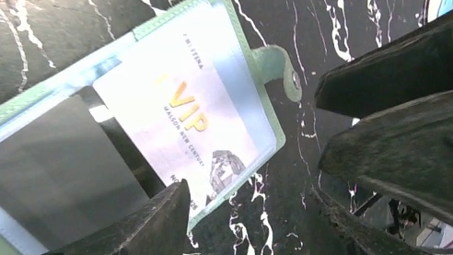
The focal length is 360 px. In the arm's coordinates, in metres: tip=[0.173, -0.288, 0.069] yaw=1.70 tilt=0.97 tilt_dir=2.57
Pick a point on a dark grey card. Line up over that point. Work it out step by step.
Dark grey card: at (59, 178)
Spot straight below the gripper: (181, 172)
Error right in the image ≈ -0.058 m
Error up in the image ≈ 0.007 m
Image right, in the arm's axes = (cos(yaw), sin(yaw)) = (cos(1.70), sin(1.70)) = (-0.129, 0.992)
Image up, in the arm's axes = (-sin(yaw), cos(yaw)) = (-0.992, -0.129)
Move = error right · image right + error up · image up = -0.058 · (-0.129, 0.992) + 0.007 · (-0.992, -0.129) = (0.001, -0.058) m
Target = tip + move = (0.173, -0.288) + (0.001, -0.058) = (0.174, -0.346) m
Length of the move = √(0.001² + (-0.058)²) = 0.058 m
Already lined up (within 0.02 m)? 0.058 ≥ 0.02, so no
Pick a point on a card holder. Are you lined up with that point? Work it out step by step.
Card holder: at (82, 146)
Spot straight below the gripper: (181, 172)
Error right in the image ≈ -0.048 m
Error up in the image ≈ 0.019 m
Image right, in the arm's axes = (cos(yaw), sin(yaw)) = (cos(1.70), sin(1.70)) = (-0.129, 0.992)
Image up, in the arm's axes = (-sin(yaw), cos(yaw)) = (-0.992, -0.129)
Move = error right · image right + error up · image up = -0.048 · (-0.129, 0.992) + 0.019 · (-0.992, -0.129) = (-0.013, -0.050) m
Target = tip + move = (0.173, -0.288) + (-0.013, -0.050) = (0.160, -0.338) m
Length of the move = √((-0.013)² + (-0.050)²) = 0.052 m
Lined up (within 0.02 m)? 0.052 ≥ 0.02, so no
